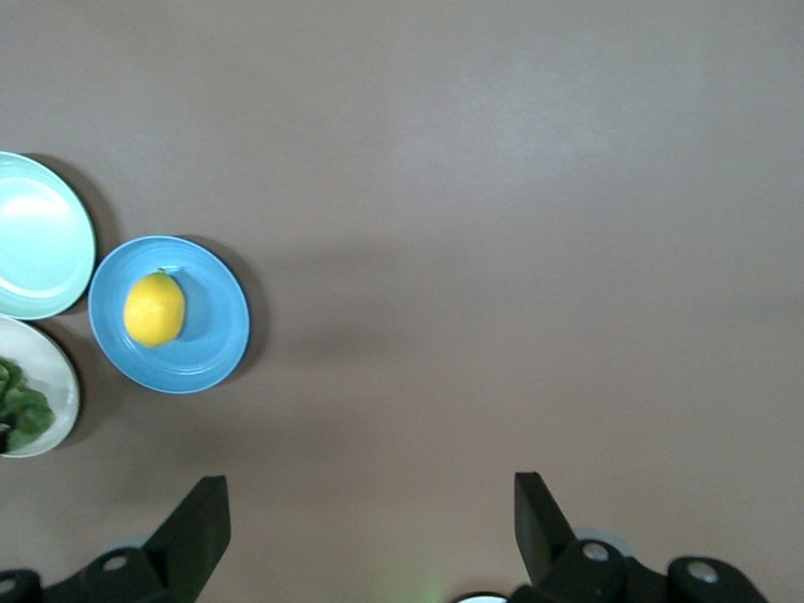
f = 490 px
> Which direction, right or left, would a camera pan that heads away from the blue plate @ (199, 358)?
right
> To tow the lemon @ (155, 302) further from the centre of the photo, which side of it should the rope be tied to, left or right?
left
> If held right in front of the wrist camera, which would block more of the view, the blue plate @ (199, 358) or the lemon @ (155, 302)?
the blue plate
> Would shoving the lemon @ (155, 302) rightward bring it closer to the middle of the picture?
yes
